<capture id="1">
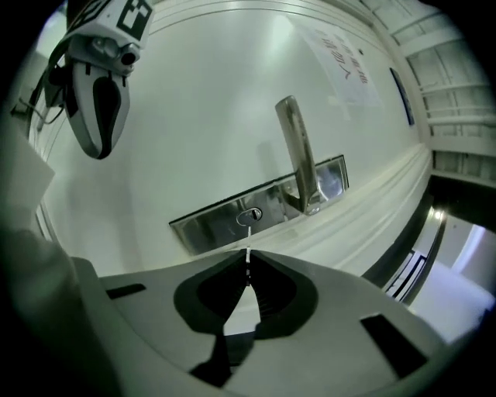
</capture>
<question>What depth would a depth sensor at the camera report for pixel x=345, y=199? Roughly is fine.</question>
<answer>Measured from the camera, pixel x=345, y=199 is 8 inches away.</answer>
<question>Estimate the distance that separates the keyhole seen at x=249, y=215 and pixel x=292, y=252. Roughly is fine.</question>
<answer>The 3D distance between the keyhole seen at x=249, y=215 and pixel x=292, y=252 comes to 4 inches.</answer>
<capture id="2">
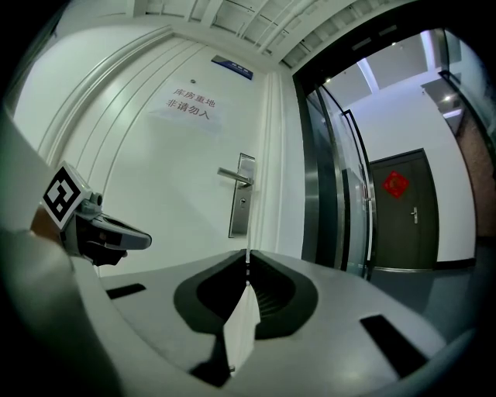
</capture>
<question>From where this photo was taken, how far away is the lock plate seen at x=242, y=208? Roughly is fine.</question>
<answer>Looking through the camera, the lock plate seen at x=242, y=208 is about 17 inches away.</answer>
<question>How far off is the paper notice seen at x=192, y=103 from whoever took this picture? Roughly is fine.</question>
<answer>Relative to the camera, the paper notice seen at x=192, y=103 sits at a depth of 15 inches.</answer>
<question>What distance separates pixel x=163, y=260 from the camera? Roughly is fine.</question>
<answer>Pixel x=163, y=260 has a depth from the camera of 11 inches.</answer>
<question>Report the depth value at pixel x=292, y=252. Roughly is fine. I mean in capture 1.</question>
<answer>The camera sees pixel x=292, y=252 at a depth of 7 inches.</answer>
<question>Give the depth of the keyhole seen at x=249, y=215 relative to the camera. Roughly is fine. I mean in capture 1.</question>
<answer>The keyhole seen at x=249, y=215 sits 7 inches from the camera.</answer>
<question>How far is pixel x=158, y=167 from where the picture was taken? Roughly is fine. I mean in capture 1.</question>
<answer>The range from the camera to pixel x=158, y=167 is 6 inches.</answer>
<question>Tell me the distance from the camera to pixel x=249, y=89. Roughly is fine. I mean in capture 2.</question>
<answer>Pixel x=249, y=89 has a depth from the camera of 21 inches.</answer>
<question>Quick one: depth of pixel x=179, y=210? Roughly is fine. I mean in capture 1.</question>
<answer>The scene depth at pixel x=179, y=210 is 7 inches.</answer>
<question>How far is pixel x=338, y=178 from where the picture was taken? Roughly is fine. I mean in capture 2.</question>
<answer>By my estimate, pixel x=338, y=178 is 19 inches from the camera.</answer>
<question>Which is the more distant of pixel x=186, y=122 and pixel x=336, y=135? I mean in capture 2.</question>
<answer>Looking at pixel x=186, y=122 and pixel x=336, y=135, the one further back is pixel x=336, y=135.</answer>
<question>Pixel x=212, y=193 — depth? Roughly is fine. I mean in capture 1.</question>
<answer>Pixel x=212, y=193 sits 7 inches from the camera.</answer>
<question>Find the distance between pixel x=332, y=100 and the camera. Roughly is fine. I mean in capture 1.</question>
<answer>Pixel x=332, y=100 lies at roughly 6 inches from the camera.</answer>
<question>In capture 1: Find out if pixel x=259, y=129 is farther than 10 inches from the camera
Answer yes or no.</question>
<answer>no</answer>
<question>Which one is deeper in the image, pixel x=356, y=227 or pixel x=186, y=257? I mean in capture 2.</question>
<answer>Of pixel x=186, y=257 and pixel x=356, y=227, the one sitting further away is pixel x=356, y=227.</answer>
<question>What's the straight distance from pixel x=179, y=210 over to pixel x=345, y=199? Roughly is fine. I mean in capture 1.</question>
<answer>Taking depth into account, pixel x=179, y=210 and pixel x=345, y=199 are 12 inches apart.</answer>
